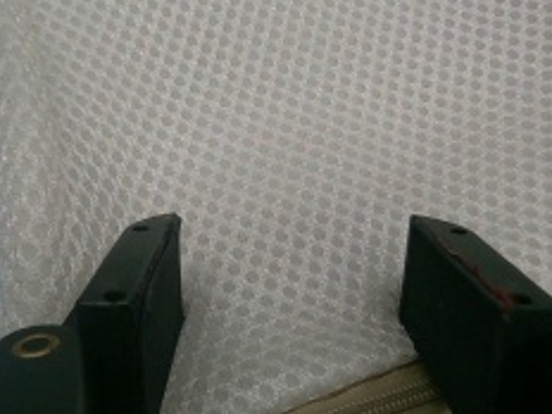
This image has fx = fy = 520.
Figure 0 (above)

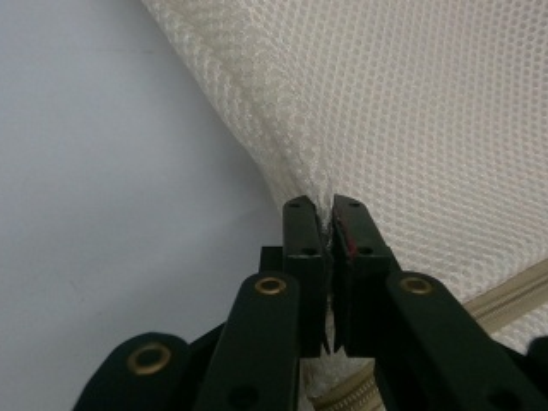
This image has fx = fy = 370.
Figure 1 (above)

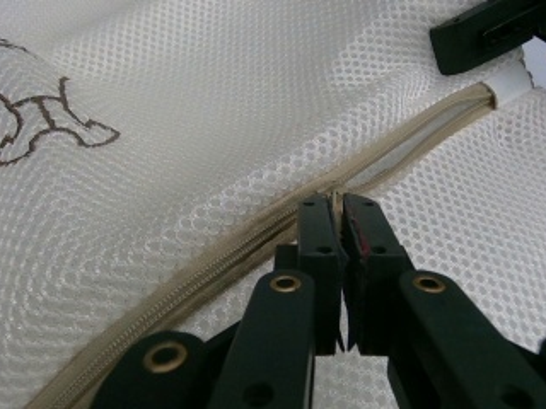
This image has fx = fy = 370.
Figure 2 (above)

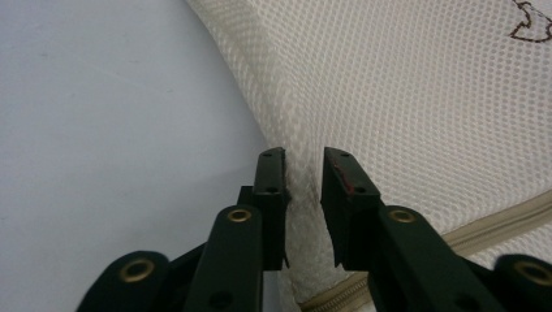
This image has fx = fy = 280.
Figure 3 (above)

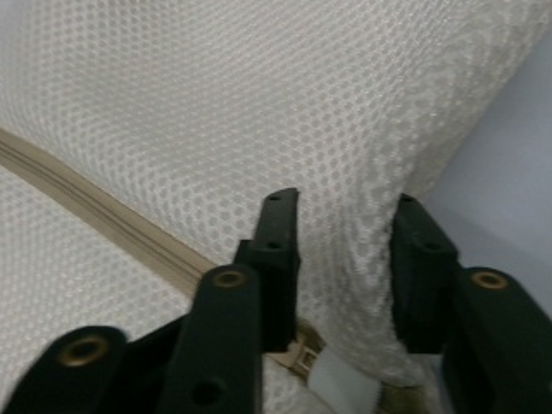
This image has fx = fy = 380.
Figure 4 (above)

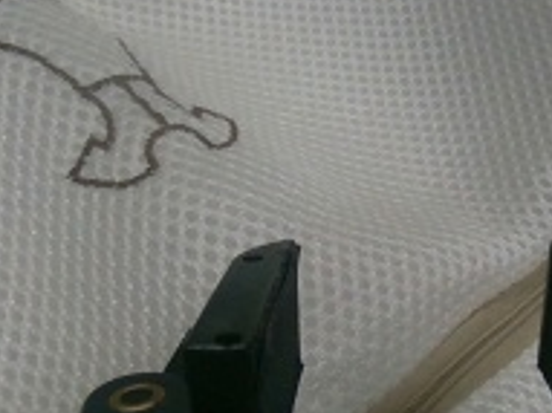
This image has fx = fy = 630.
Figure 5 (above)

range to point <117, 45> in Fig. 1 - 15.3 cm
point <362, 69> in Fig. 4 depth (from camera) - 14.8 cm
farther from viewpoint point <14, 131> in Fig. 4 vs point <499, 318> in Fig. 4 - point <14, 131> in Fig. 4
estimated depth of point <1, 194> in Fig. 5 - 16.9 cm
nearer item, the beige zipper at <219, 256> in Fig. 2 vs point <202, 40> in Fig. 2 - the beige zipper at <219, 256> in Fig. 2
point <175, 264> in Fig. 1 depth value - 13.9 cm
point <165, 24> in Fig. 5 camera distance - 21.8 cm
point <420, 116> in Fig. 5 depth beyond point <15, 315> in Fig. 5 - 4.1 cm
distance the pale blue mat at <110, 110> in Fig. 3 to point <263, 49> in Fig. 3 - 8.9 cm
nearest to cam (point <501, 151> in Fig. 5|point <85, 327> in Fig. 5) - point <85, 327> in Fig. 5
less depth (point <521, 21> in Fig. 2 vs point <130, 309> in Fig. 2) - point <130, 309> in Fig. 2
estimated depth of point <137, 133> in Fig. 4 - 17.5 cm
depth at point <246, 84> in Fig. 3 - 14.5 cm
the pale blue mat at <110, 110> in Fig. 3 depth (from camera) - 15.2 cm
